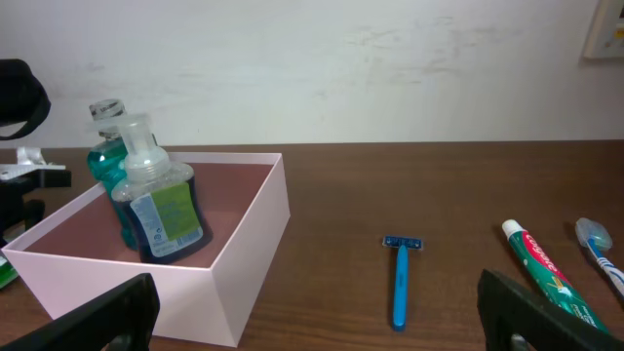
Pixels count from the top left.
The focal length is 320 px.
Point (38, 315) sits 31.3 centimetres from the camera.
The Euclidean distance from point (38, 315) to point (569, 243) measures 55.7 centimetres.
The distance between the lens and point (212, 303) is 23.4 centimetres.
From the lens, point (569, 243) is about 33.9 centimetres away.
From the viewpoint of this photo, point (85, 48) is 61.4 centimetres away.
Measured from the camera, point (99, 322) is 7.3 centimetres away.
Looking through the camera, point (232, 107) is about 62.9 centimetres away.
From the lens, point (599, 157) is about 49.7 centimetres away.
